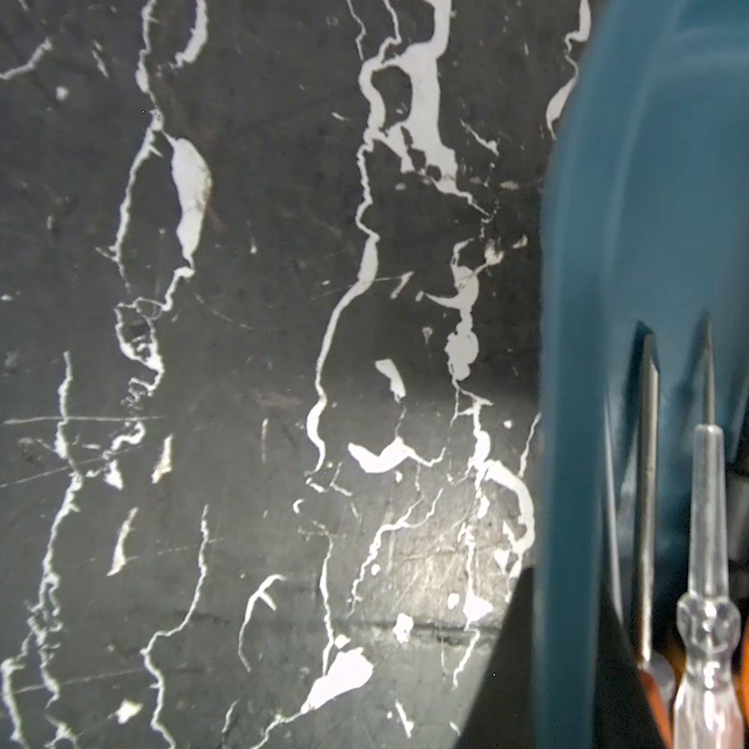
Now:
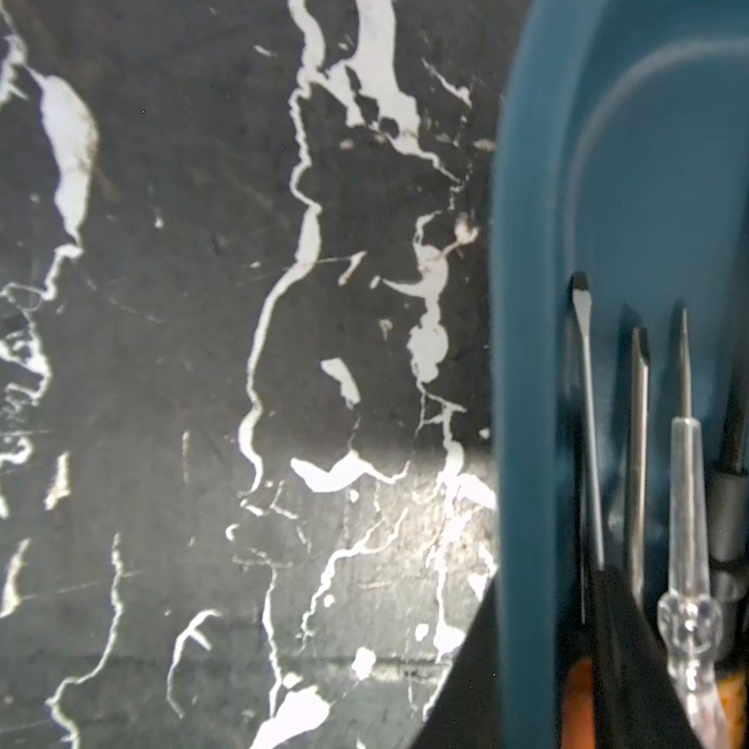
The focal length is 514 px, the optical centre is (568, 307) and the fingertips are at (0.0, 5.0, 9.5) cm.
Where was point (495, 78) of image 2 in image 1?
[517, 132]
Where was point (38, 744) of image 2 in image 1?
[131, 690]
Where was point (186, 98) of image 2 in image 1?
[278, 153]
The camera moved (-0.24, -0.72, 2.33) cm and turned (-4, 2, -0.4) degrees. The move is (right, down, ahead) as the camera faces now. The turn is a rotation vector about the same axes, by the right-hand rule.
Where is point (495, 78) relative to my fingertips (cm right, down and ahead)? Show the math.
In image 1: (517, 132)
Lens distortion: small
With the camera's turn undone = (517, 132) rotated by (4, -2, 0.4) degrees = (499, 90)
Shift in y = 90 - 78 = 12 px
Pixels from centre = 90 - 307 = -217 px
Depth = (focal length × move down - pixels from centre × move ahead) / shift = (514 × (-0.72) - (-217) × 2.33) / 12 = (-370.08 - (-505.61)) / 12 = 135.53 / 12 = 11.3 cm
Right of the camera ≈ -1.6 cm
Down from the camera ≈ -4.7 cm
Offset = (right, down, depth) - fingertips = (-1.6, -4.7, 11.3) - (0.0, 5.0, 9.5) = (-1.6, -9.7, 1.8) cm
Would the fingertips close on that exact spot? no
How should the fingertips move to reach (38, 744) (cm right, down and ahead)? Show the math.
In image 1: (131, 690)
Lens distortion: small
With the camera's turn undone = (131, 690) rotated by (4, -2, 0.4) degrees = (119, 644)
Shift in y = 644 - 744 = -100 px
Pixels from centre = 644 - 307 = 337 px
Depth = (focal length × move down - pixels from centre × move ahead) / shift = (514 × (-0.72) - 337 × 2.33) / (-100) = (-370.08 - 785.21) / (-100) = -1155.29 / (-100) = 11.6 cm
Right of the camera ≈ -12.0 cm
Down from the camera ≈ 9.3 cm
Offset = (right, down, depth) - fingertips = (-12.0, 9.3, 11.6) - (0.0, 5.0, 9.5) = (-12.0, 4.3, 2.1) cm
Would the fingertips close on that exact spot? no
